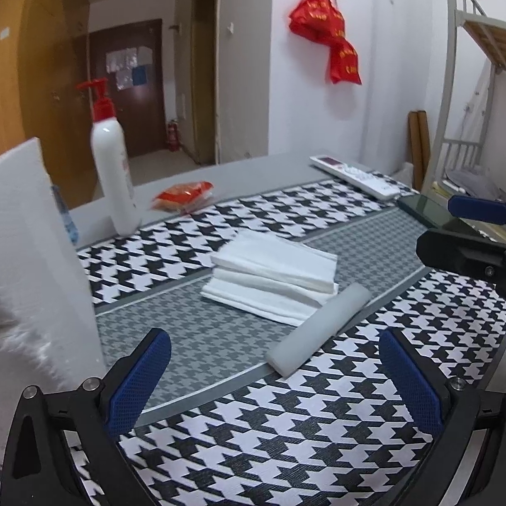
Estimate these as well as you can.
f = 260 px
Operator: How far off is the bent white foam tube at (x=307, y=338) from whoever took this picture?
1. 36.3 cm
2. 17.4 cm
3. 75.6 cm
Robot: 2. 17.4 cm
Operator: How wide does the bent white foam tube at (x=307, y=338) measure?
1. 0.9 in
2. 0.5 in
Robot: 1. 0.9 in
